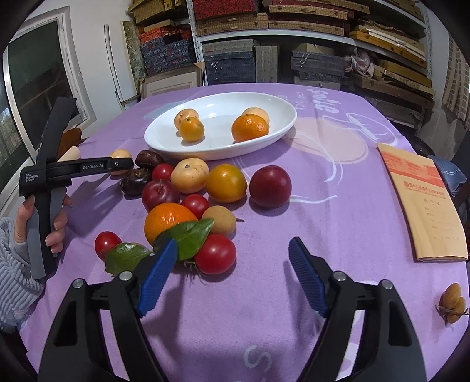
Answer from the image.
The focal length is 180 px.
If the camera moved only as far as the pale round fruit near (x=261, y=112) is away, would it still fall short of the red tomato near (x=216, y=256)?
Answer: no
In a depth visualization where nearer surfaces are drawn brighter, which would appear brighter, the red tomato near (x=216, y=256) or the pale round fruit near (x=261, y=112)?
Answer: the red tomato
